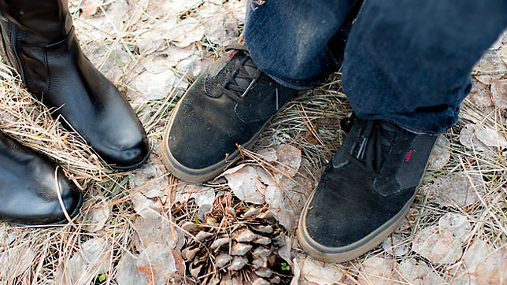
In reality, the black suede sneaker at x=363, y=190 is 99 mm wide.
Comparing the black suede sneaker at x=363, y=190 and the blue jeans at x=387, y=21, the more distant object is the black suede sneaker.
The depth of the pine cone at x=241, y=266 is 580 mm.
